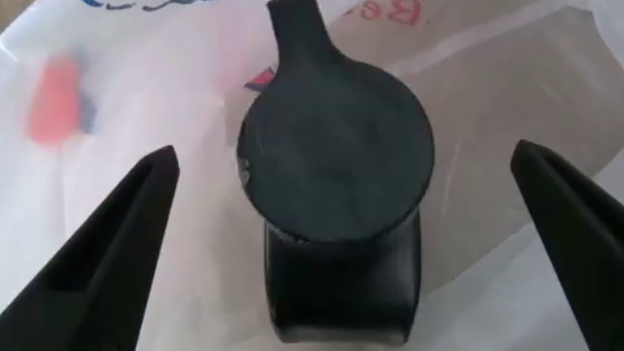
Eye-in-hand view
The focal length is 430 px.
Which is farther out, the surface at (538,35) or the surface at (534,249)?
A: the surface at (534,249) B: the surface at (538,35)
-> B
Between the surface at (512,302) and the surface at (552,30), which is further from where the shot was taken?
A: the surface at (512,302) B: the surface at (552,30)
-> B
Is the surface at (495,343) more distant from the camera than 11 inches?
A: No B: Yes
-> A
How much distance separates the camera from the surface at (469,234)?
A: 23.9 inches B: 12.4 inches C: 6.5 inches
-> C
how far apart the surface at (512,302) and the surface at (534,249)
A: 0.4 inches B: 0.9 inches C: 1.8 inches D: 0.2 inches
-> B
